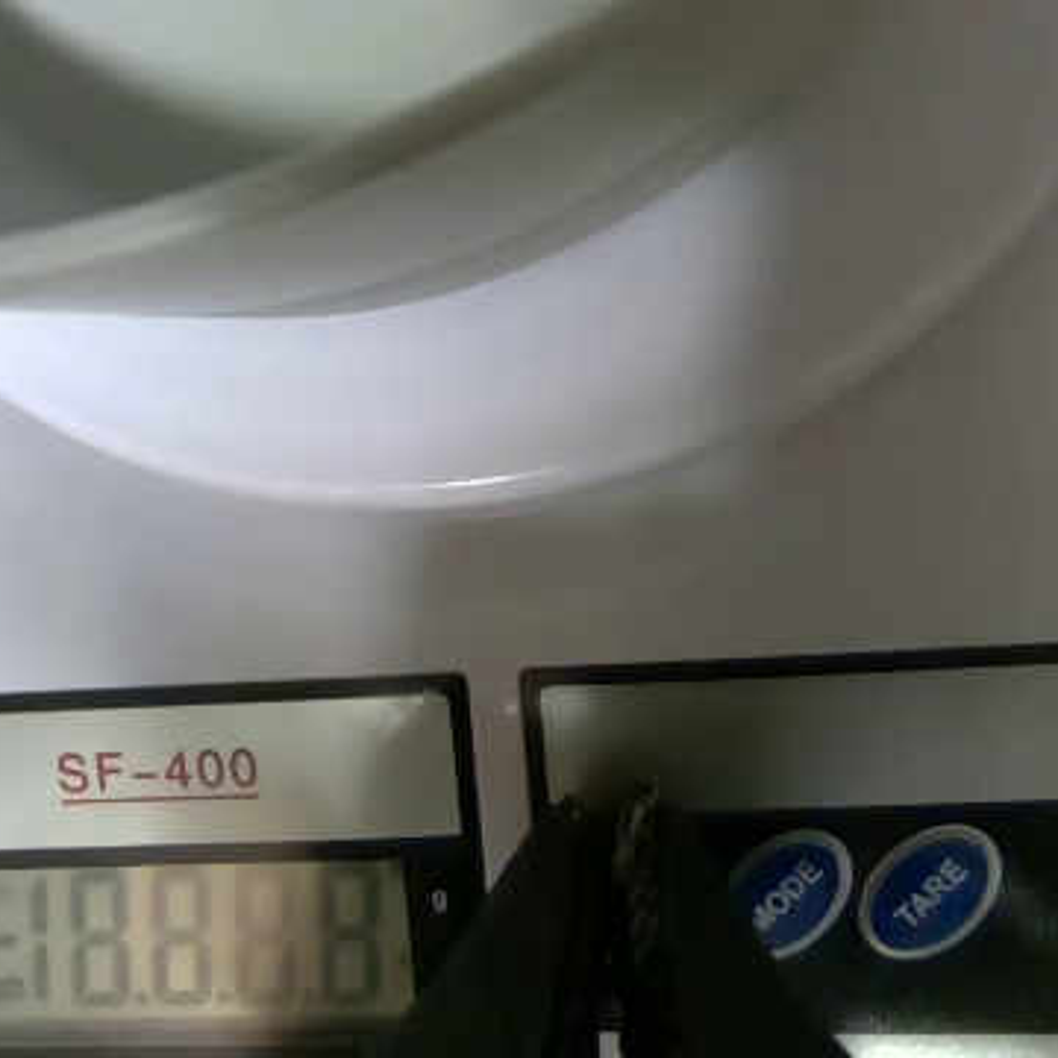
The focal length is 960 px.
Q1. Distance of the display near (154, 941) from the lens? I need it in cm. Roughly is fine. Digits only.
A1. 10

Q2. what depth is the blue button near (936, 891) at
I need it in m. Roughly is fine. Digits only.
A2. 0.09

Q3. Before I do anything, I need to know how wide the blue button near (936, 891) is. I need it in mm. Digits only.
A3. 16

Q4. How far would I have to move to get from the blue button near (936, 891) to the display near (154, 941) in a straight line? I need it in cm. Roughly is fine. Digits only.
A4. 8

